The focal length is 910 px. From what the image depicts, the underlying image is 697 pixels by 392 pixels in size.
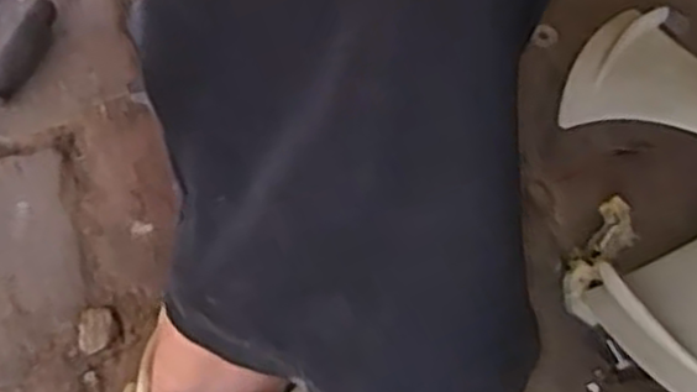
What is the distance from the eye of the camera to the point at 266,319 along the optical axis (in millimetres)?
301

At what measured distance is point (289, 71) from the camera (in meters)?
0.204

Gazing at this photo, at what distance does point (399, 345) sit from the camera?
269mm

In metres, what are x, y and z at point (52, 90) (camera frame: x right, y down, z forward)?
(-0.171, -0.063, 0.556)

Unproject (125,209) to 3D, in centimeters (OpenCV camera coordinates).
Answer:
(-12.2, 0.6, 52.8)

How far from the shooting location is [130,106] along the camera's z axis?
0.550 metres

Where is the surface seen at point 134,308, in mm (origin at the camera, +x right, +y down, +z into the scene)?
(-111, 58, 506)

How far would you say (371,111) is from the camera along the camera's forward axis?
0.191m

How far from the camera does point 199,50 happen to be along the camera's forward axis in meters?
0.227

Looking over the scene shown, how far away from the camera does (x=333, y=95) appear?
199 millimetres

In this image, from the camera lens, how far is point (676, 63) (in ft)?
1.612

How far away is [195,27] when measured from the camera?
0.726ft
